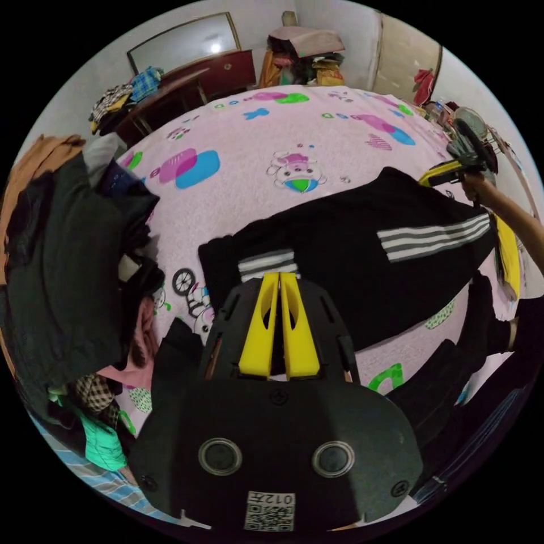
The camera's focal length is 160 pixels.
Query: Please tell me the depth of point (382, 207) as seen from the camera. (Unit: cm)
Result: 28.9
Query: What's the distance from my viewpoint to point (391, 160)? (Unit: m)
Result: 0.339
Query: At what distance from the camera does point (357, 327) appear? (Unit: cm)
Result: 25.1
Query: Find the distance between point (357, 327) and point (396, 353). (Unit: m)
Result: 0.121
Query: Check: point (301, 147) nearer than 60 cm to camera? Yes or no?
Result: yes
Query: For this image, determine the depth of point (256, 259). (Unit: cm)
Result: 24.8
